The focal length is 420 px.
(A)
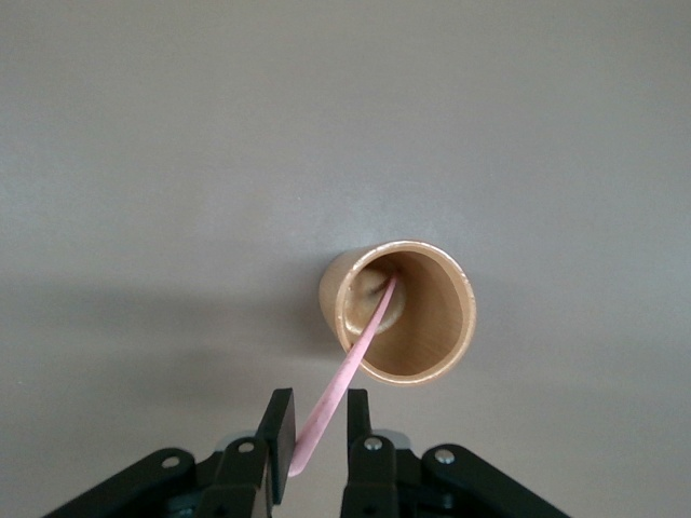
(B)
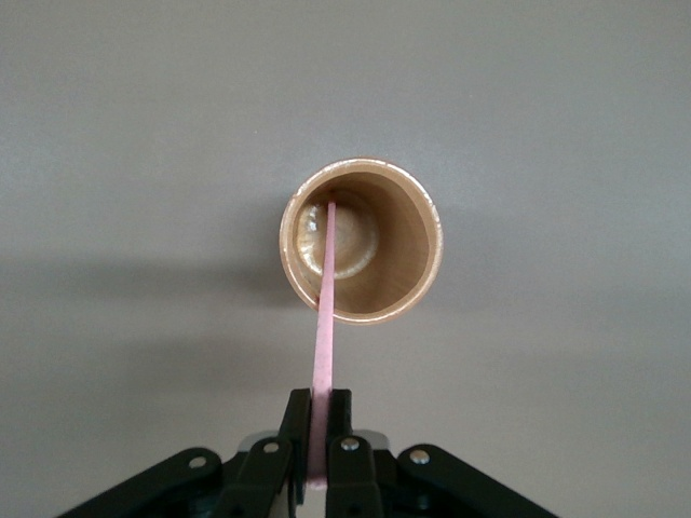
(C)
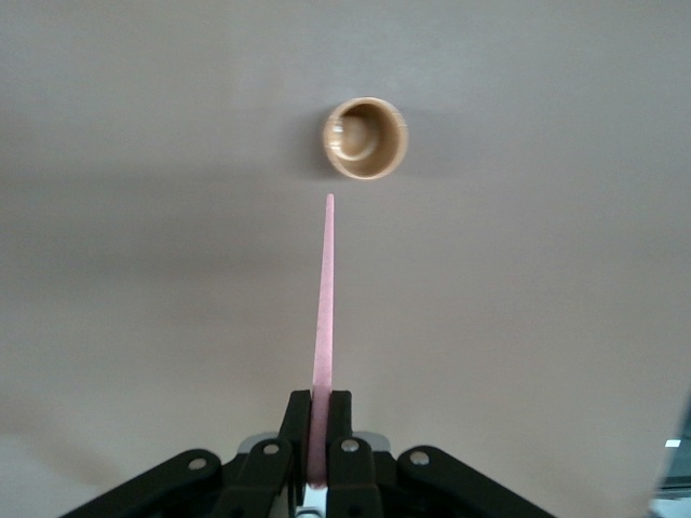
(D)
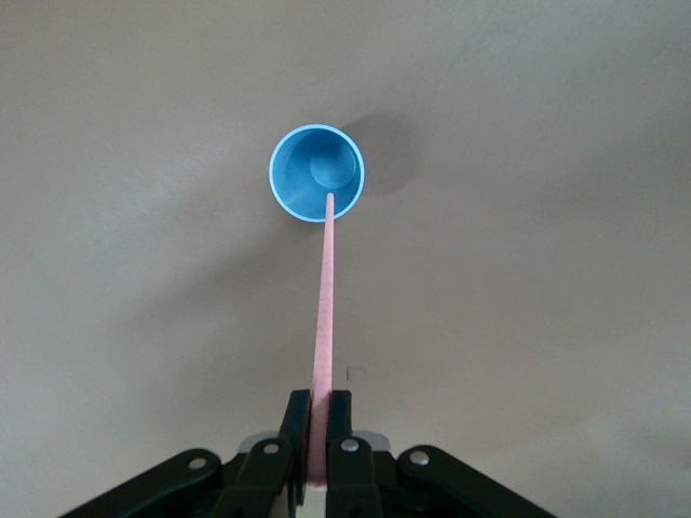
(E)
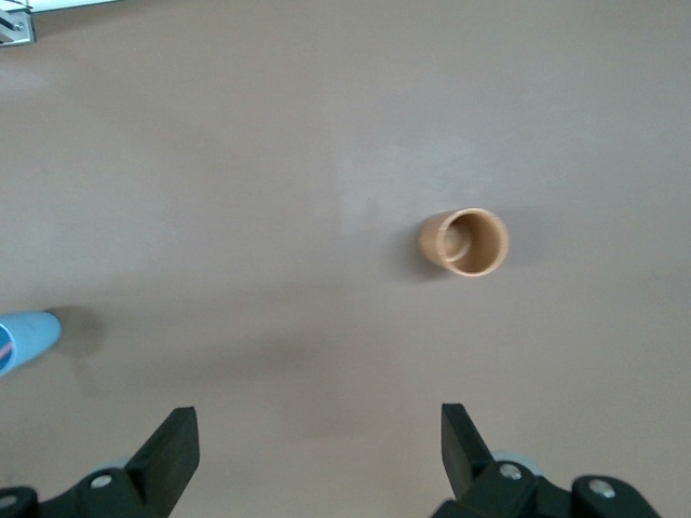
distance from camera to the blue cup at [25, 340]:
56.0 centimetres
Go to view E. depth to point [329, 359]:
63.7 centimetres
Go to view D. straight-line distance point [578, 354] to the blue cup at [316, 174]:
36.0 centimetres
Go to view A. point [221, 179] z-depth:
34.0 centimetres
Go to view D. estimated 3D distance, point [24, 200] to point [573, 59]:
62.4 centimetres
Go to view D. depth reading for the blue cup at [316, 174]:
44.4 centimetres
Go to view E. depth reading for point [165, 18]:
59.4 centimetres
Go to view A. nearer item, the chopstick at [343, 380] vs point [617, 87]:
the chopstick at [343, 380]
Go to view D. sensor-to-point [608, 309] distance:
45.6 centimetres
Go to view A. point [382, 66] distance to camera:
35.5 centimetres
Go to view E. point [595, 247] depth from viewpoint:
61.0 centimetres
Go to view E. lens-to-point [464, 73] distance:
59.1 centimetres
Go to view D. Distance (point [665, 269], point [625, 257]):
4.3 centimetres
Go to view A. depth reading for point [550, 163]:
37.3 centimetres
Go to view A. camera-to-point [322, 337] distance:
34.9 centimetres
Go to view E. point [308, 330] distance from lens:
63.3 centimetres
